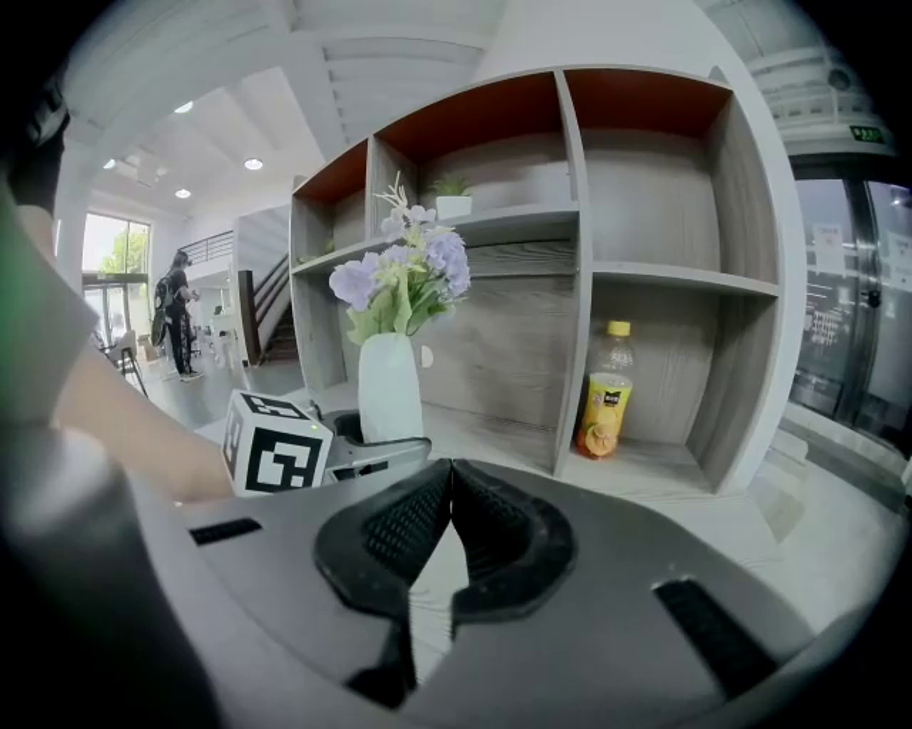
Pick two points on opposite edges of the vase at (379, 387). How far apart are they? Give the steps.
Physical size ≈ 6.8 cm
Endpoints: (358, 390), (418, 383)
Size in pixels = √((418 - 358)² + (390 - 383)²) = 60 px
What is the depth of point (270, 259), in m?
2.812
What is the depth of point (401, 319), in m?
0.202
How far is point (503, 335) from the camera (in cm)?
38.6
